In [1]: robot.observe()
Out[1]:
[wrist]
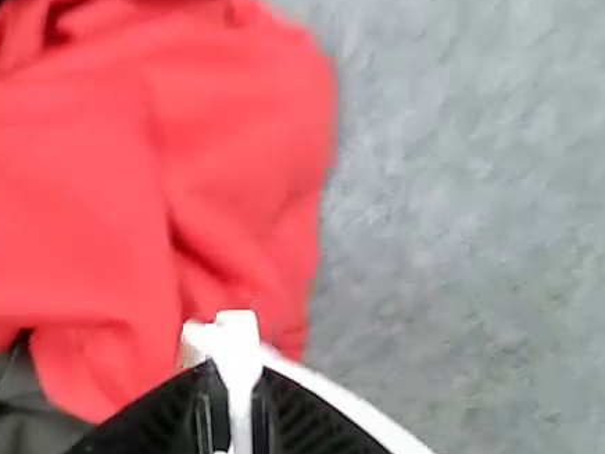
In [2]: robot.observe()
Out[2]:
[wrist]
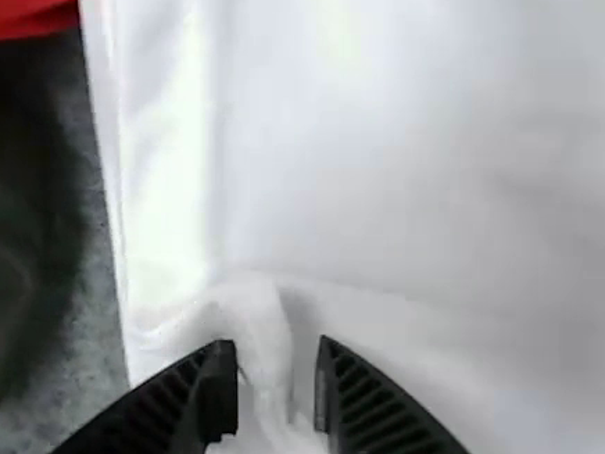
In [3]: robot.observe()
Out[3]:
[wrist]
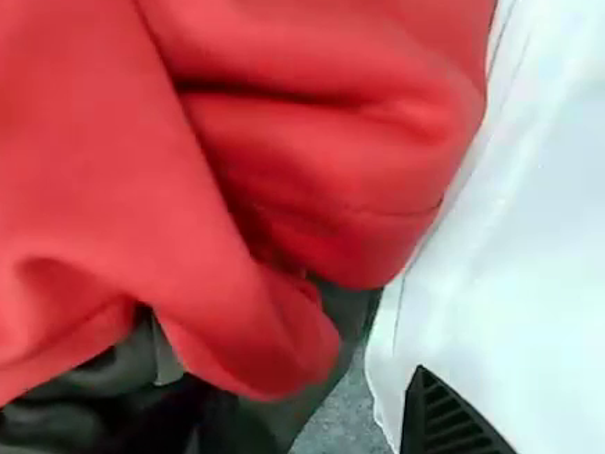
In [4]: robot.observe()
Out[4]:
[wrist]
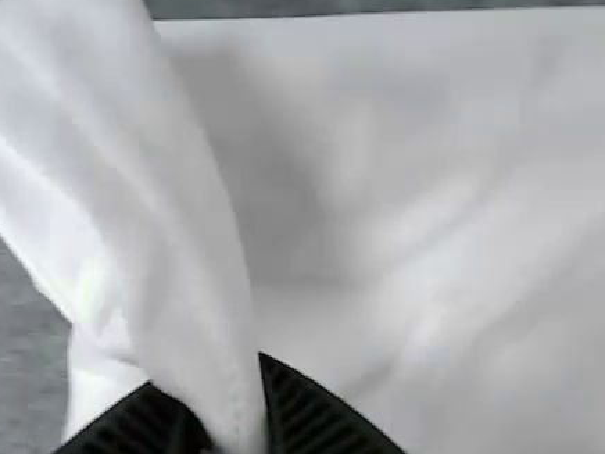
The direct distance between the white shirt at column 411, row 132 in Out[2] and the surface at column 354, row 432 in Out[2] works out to 6cm.
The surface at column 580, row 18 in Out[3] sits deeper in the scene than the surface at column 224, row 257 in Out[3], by 6cm.
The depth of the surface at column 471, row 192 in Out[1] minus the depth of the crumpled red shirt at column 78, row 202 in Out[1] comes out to 10cm.
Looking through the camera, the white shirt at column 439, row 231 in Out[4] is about 16cm away.
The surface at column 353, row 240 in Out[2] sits 12cm from the camera.
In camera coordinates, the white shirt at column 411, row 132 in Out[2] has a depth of 12cm.
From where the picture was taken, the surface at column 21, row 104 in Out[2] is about 11cm away.
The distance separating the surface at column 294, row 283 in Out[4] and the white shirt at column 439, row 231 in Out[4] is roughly 4cm.
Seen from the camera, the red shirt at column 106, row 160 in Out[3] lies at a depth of 9cm.
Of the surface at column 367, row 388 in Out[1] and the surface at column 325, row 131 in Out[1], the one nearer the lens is the surface at column 325, row 131 in Out[1].
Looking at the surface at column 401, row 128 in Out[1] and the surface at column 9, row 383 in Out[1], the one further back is the surface at column 401, row 128 in Out[1].
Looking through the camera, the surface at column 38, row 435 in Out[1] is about 19cm away.
